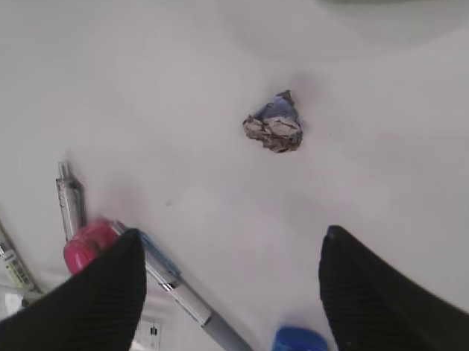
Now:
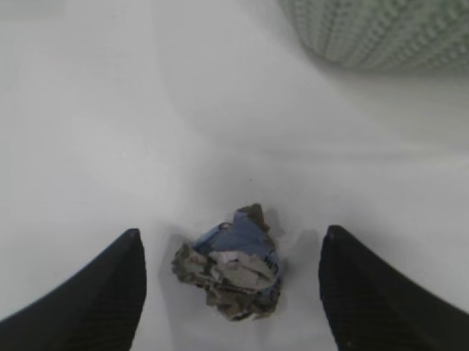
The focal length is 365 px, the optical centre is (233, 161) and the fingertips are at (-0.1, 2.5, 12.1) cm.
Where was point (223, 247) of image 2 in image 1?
[270, 115]
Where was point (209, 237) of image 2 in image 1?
[262, 111]
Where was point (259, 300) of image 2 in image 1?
[291, 142]
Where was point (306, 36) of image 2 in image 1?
out of view
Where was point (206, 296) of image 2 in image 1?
[262, 144]
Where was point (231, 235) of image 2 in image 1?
[274, 109]
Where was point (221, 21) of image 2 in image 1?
out of view
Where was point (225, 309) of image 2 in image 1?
[274, 147]
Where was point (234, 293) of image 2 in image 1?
[278, 138]
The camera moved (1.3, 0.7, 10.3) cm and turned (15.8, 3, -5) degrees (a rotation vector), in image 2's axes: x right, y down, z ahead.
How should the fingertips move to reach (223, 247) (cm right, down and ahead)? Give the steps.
Match in image 1: (270, 115)
Lens distortion: small
Without the rotation = (270, 115) rotated by (-15.8, -3, 5) degrees = (250, 219)
Parallax in y = 219 - 247 = -28 px
Pixels from centre = 219 - 161 = 58 px
Depth = (focal length × move down - pixels from centre × move ahead) / parallax = (365 × 0.7 - 58 × 10.3) / (-28) = (255.5 - 597.4) / (-28) = -341.9 / (-28) = 12.2 cm
Right of the camera = (x - centre x) × depth / focal length = (223 - 233) × 12.2 / 365 = -0.3 cm
Down from the camera = (y - centre y) × depth / focal length = (247 - 161) × 12.2 / 365 = 2.9 cm
Offset = (right, down, depth) - fingertips = (-0.3, 2.9, 12.2) - (-0.1, 2.5, 12.1) = (-0.2, 0.4, 0.1) cm
Between the fingers? yes
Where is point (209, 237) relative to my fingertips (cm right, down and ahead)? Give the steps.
Match in image 1: (262, 111)
Lens distortion: small, but the parallax is too slight for a reliable depth
Estimated depth ≈ 12.6 cm
Right of the camera = (x - centre x) × depth / focal length = (209 - 233) × 12.6 / 365 = -0.8 cm
Down from the camera = (y - centre y) × depth / focal length = (237 - 161) × 12.6 / 365 = 2.6 cm
Offset = (right, down, depth) - fingertips = (-0.8, 2.6, 12.6) - (-0.1, 2.5, 12.1) = (-0.7, 0.1, 0.5) cm
Between the fingers? yes
